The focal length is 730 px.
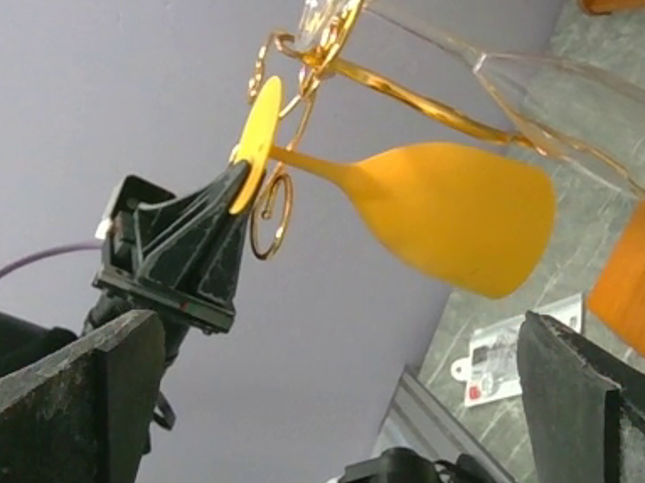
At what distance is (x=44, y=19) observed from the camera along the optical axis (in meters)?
0.745

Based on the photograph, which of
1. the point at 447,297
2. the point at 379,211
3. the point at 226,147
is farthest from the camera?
the point at 447,297

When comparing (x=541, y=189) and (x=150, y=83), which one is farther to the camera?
(x=150, y=83)

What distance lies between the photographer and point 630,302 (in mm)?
547

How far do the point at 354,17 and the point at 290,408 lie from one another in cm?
63.9

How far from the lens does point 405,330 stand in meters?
0.891

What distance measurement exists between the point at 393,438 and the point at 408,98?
544 millimetres

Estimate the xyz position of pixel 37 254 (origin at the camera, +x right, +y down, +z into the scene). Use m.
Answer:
(-0.299, 0.014, 0.791)

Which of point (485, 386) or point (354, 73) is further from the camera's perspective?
point (485, 386)

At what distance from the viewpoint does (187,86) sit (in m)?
0.782

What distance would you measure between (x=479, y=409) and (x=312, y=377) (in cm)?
22.7

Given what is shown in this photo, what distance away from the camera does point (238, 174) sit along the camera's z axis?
0.387 meters

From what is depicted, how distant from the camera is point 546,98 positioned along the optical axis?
38.3 centimetres

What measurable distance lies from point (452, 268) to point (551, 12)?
1.844 feet

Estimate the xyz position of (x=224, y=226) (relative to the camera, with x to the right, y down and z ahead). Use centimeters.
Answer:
(-5.2, -0.8, 39.7)

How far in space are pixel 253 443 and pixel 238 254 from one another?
53.3 cm

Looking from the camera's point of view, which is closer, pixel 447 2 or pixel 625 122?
pixel 625 122

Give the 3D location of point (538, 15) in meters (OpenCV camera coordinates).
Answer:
(0.253, -0.264, 0.838)

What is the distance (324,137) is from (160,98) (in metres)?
0.180

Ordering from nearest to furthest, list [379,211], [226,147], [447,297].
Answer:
[379,211] → [226,147] → [447,297]

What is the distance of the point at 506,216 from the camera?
0.389 metres

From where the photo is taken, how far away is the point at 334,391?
35.05 inches

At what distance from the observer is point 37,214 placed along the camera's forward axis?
0.784 metres
